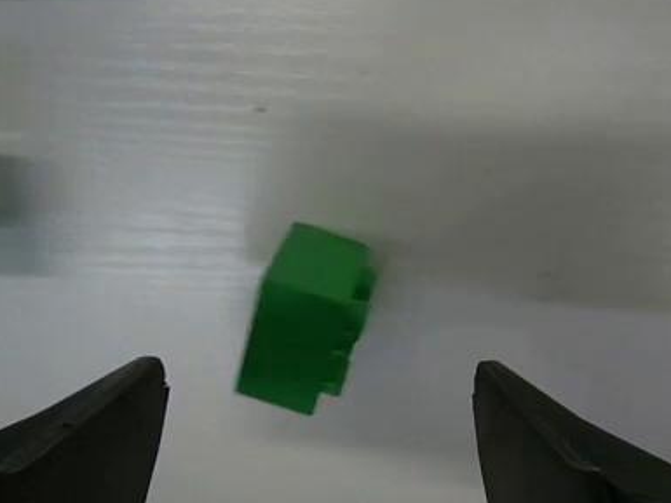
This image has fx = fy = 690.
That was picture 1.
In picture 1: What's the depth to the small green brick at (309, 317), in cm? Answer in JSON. {"value_cm": 14.3}
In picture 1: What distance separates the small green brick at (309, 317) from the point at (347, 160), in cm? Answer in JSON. {"value_cm": 3.9}
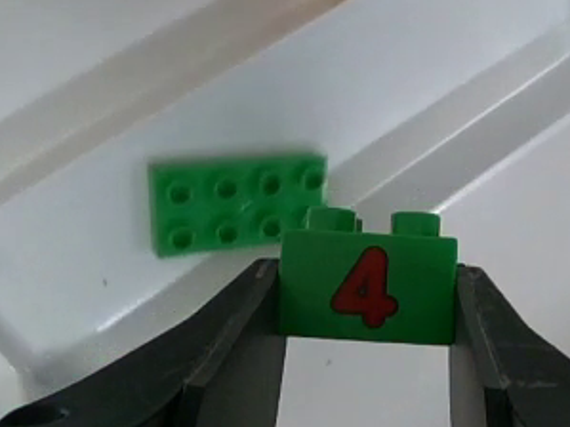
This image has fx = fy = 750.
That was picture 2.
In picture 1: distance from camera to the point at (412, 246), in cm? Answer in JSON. {"value_cm": 16.5}
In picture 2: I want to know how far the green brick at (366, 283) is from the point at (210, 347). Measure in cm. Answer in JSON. {"value_cm": 3.8}
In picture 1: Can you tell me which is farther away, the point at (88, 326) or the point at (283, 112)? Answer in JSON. {"value": "point at (88, 326)"}
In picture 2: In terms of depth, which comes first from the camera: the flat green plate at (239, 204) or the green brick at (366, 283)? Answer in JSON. {"value": "green brick"}
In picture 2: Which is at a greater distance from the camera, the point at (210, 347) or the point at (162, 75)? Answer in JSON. {"value": "point at (162, 75)"}
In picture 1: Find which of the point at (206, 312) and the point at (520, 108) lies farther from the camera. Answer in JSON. {"value": "point at (206, 312)"}
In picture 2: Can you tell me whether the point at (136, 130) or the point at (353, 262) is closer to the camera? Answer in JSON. {"value": "point at (353, 262)"}
